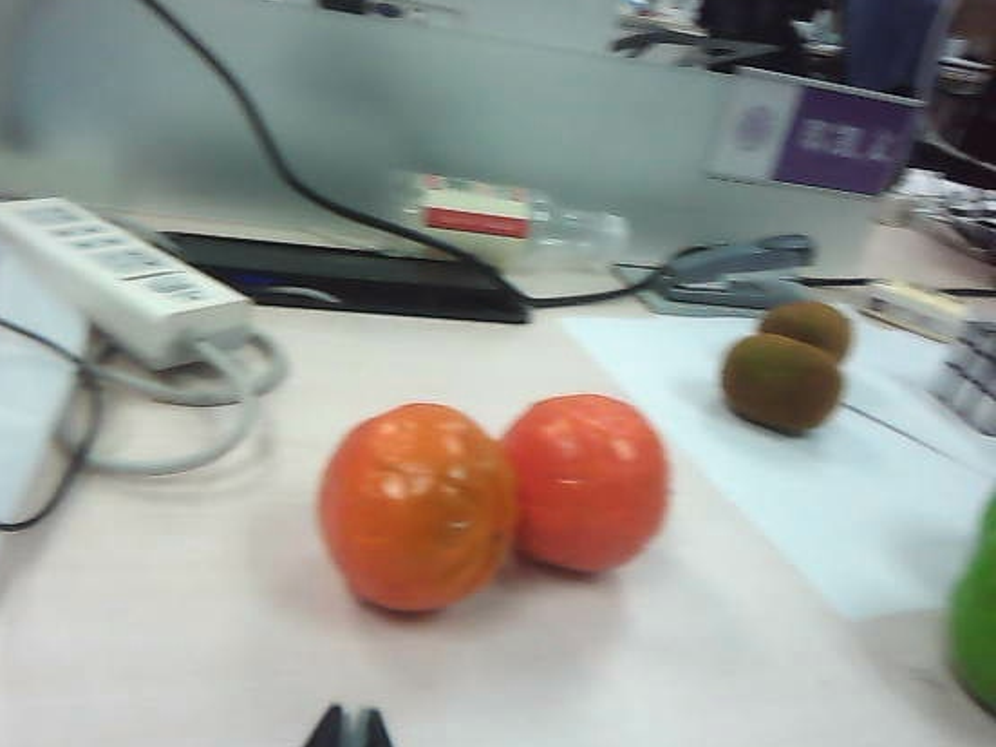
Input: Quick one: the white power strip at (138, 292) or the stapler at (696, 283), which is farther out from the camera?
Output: stapler
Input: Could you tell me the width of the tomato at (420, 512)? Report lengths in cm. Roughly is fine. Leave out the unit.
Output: 7
